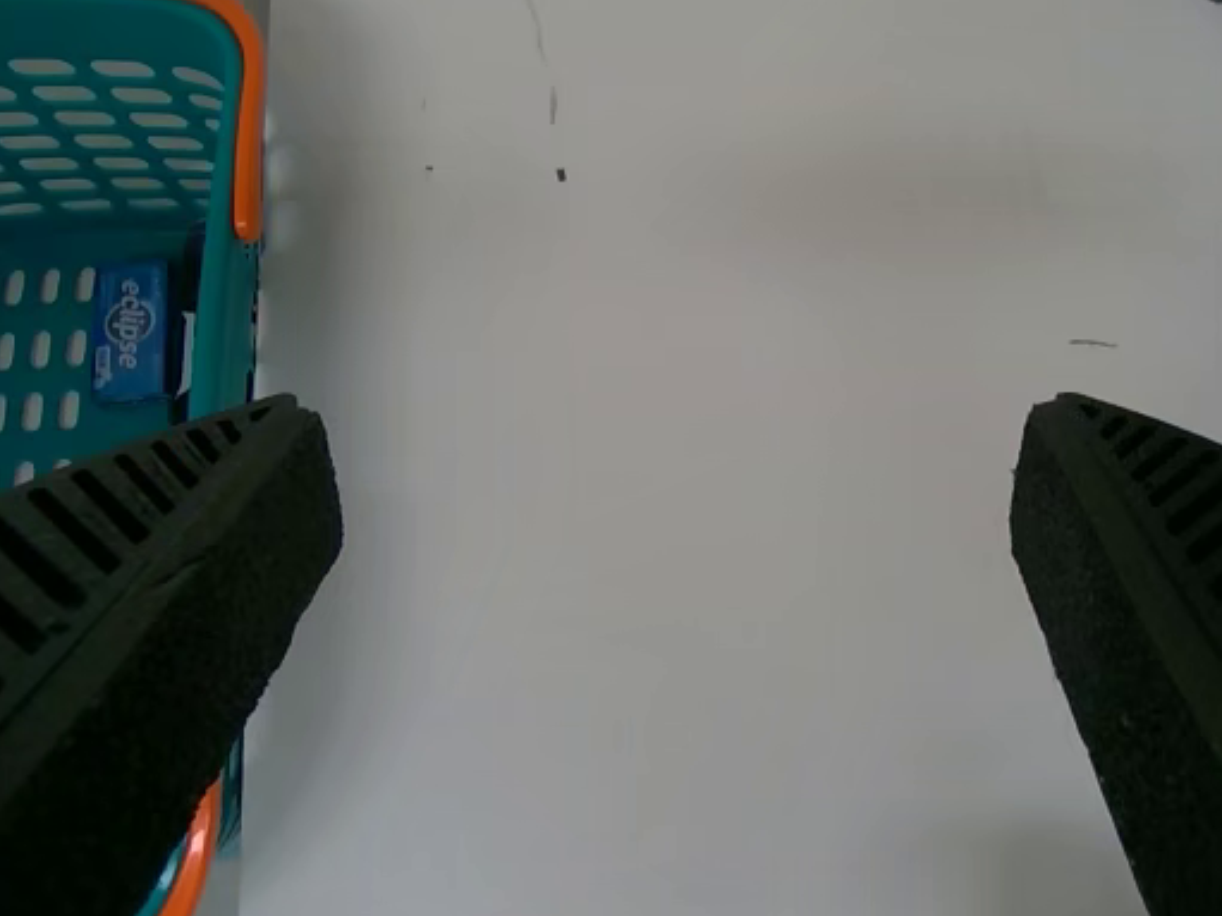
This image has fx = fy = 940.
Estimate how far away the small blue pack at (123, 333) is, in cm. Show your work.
Physical span ≈ 3.9 cm
Endpoints: (92, 333), (166, 333)
Span in the image = 166 − 92 = 74 px
Depth = focal length × physical span ÷ span in the image = 940 × 3.9 ÷ 74 = 49.5 cm
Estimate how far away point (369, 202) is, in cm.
40.8
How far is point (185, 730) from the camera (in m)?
0.08
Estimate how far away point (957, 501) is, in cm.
40.0
